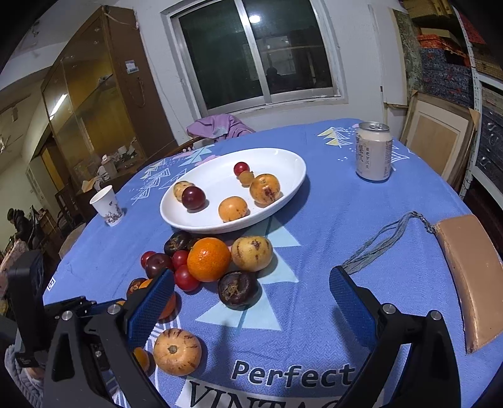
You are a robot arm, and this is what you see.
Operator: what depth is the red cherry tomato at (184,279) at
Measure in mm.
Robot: Roughly 192 mm
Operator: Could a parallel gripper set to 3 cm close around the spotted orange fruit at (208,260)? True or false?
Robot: False
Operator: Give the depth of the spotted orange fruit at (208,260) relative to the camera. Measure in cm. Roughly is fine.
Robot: Roughly 18 cm
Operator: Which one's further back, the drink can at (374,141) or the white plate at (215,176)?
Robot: The white plate
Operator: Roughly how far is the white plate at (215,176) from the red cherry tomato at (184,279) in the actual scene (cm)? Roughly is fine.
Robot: Roughly 26 cm
